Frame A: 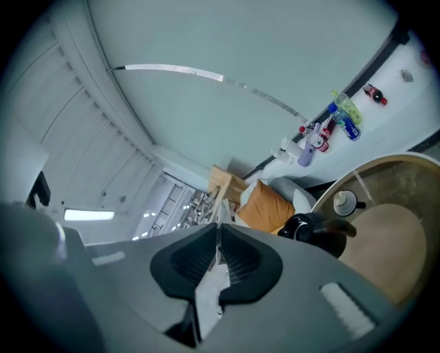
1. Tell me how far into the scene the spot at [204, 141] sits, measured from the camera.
1.32 metres
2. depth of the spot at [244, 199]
1.10 metres
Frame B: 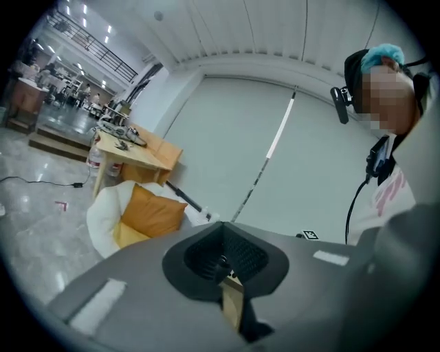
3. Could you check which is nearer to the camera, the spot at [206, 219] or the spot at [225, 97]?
the spot at [206, 219]
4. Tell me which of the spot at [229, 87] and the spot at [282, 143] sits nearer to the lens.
the spot at [282, 143]
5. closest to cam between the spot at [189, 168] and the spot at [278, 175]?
the spot at [278, 175]
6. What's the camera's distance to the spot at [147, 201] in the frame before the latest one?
4.84 metres
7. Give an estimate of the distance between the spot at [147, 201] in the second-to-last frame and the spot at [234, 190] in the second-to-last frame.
5.53 metres
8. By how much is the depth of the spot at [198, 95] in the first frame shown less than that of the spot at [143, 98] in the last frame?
1.44 metres
